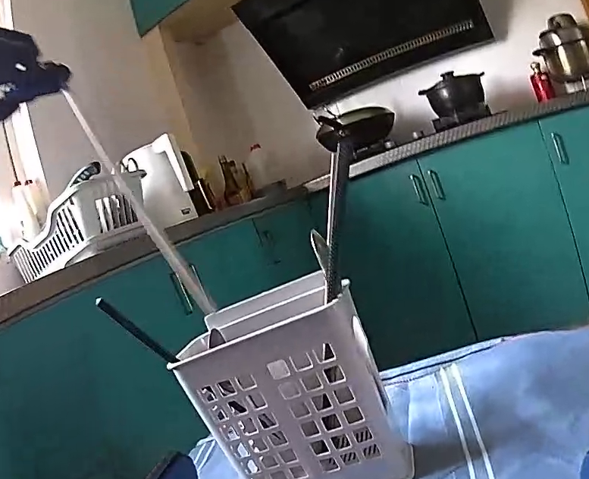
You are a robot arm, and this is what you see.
What's the camera depth reading for the range hood seen at (369,11)? Answer in a sentence.
Relative to the camera, the range hood seen at (369,11) sits at a depth of 1.75 m.

Tell me which of the white dish rack seen at (80,223) and the wok seen at (358,121) sits nearer to the lens. Answer in a sentence.
Looking at the white dish rack seen at (80,223) and the wok seen at (358,121), what sits nearer the lens is the white dish rack.

From the camera, how far is the white perforated utensil holder seen at (297,413)? Answer in a sentence.
Relative to the camera, the white perforated utensil holder seen at (297,413) sits at a depth of 0.32 m.

What distance separates the spot at (307,197) from the camera? Answer in a sentence.
The z-distance from the camera to the spot at (307,197) is 1.68 m.

Give me the range from the camera to the grey counter seen at (95,269). Answer in a sentence.
The camera is separated from the grey counter seen at (95,269) by 0.85 m.

How far does the camera sit from the spot at (136,80)? Answer in a sentence.
In camera coordinates, the spot at (136,80) has a depth of 1.89 m.

camera to the spot at (309,51) distance pls
Answer in a sentence.
The camera is separated from the spot at (309,51) by 1.93 m.

